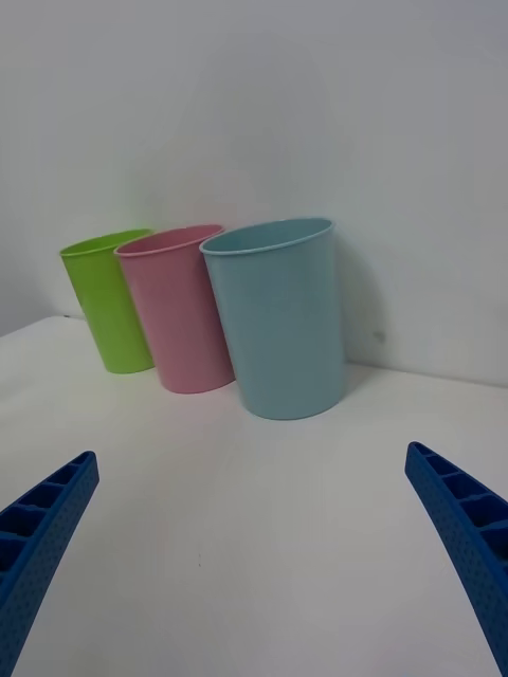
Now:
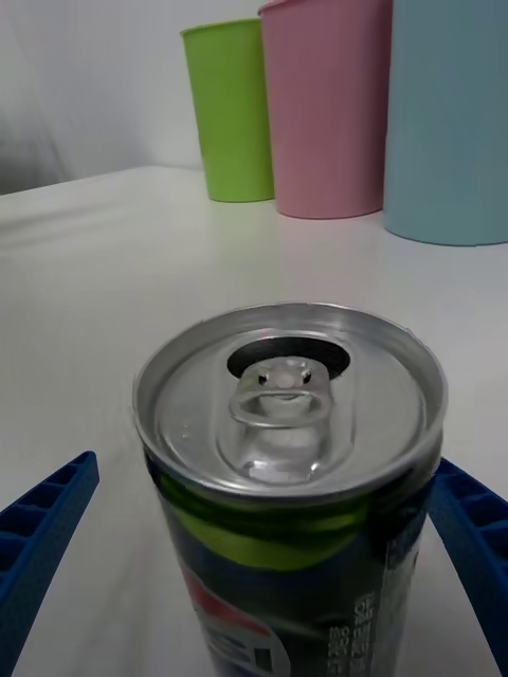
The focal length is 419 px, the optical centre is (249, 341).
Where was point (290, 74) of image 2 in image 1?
[146, 298]
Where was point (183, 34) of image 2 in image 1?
[62, 256]
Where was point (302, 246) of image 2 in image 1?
[175, 435]
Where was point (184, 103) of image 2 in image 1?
hidden
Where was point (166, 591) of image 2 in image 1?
out of view
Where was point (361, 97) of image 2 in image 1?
[203, 309]
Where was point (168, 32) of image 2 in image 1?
[54, 218]
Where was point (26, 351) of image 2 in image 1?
out of view
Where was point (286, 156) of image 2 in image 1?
[157, 349]
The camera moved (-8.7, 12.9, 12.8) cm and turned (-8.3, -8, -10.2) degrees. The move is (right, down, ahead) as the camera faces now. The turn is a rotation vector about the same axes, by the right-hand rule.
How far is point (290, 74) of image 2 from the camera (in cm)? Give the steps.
In image 1: (146, 298)
Lens distortion: small
Corrected for the turn = (146, 298) rotated by (8.3, 8, 10.2) degrees = (219, 225)
Parallax in y = 225 - 74 = 151 px
Pixels from centre = 225 - 341 = -116 px
Depth = (focal length * move down - pixels from centre * move ahead) / parallax = (419 * 12.9 - (-116) * 12.8) / 151 = (5405.1 - (-1484.8)) / 151 = 6889.9 / 151 = 45.6 cm
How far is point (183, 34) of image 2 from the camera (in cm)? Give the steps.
In image 1: (62, 256)
Lens distortion: too large to triangulate
Depth by eye: about 55.0 cm
